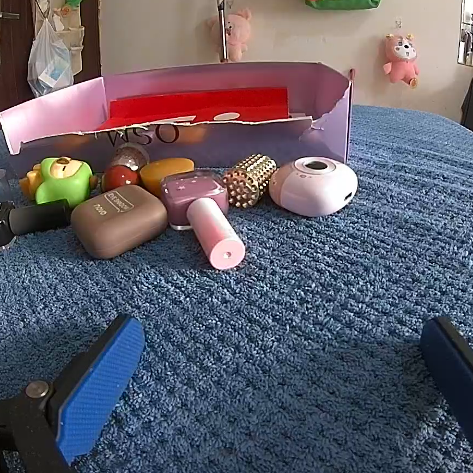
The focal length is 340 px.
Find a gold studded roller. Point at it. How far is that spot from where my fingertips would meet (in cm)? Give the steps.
Where the fingertips would meet: at (284, 316), depth ≈ 12.9 cm
Gold studded roller: at (246, 182), depth ≈ 18.7 cm
Ahead = object depth - fingertip depth = 18.7 - 12.9 = 5.8 cm
Right of the fingertips ≈ -2.1 cm
Down from the fingertips ≈ -6.0 cm
Straight-line distance = √(ahead² + right² + down²) = √(5.8² + (-2.1)² + (-6.0)²) = 8.6 cm
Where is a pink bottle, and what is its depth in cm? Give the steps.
Location: (221, 243)
Edges: (199, 241), (230, 225)
Span in the image = √((230 - 199)² + (241 - 225)²) = 35 px
True span ≈ 1.5 cm
Depth = focal length · true span / span in the image = 340 · 1.5 / 35 = 14.6 cm
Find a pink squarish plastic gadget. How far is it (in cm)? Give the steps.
Location: (312, 187)
Edges: (268, 186), (357, 186)
Span in the image = 357 - 268 = 89 px
True span ≈ 5.0 cm
Depth = focal length · true span / span in the image = 340 · 5.0 / 89 = 19.1 cm
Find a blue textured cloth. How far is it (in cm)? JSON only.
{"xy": [282, 418], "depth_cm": 8.4}
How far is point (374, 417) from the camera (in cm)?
8.3
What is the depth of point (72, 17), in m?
0.940
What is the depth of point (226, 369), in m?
0.100
